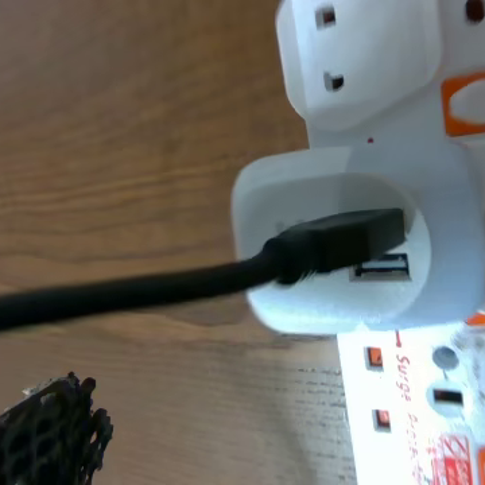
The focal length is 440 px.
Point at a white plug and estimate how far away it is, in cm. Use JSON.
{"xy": [359, 45], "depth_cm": 12.3}
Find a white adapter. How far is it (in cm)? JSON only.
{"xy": [416, 288], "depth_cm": 9.9}
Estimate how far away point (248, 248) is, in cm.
11.8
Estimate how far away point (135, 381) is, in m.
0.25
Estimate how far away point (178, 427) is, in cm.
23.7
